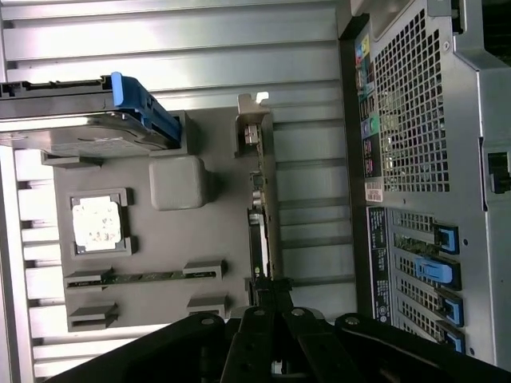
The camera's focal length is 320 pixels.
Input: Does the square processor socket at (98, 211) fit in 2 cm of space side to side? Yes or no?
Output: No
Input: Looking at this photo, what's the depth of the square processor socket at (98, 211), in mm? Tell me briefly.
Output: In camera coordinates, the square processor socket at (98, 211) has a depth of 292 mm.
